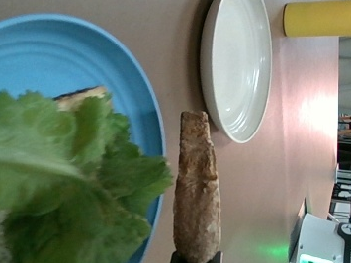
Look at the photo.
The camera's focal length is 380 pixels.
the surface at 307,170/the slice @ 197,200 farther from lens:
the surface at 307,170
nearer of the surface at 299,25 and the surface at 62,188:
the surface at 62,188
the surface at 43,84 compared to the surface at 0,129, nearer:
the surface at 0,129
